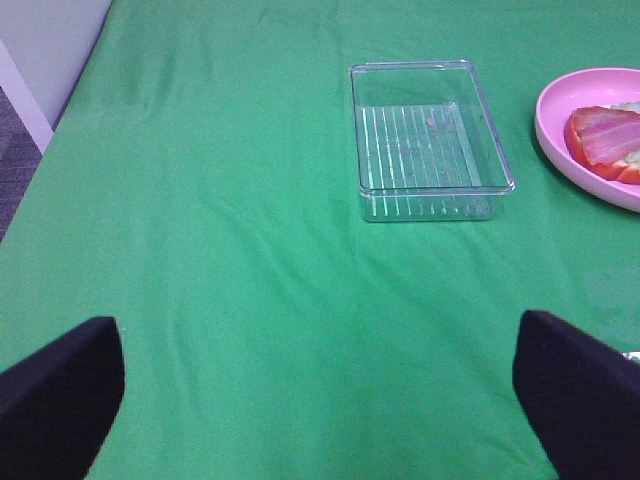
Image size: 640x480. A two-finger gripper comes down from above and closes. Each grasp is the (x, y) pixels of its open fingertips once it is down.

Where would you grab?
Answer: [[451, 124], [501, 122]]

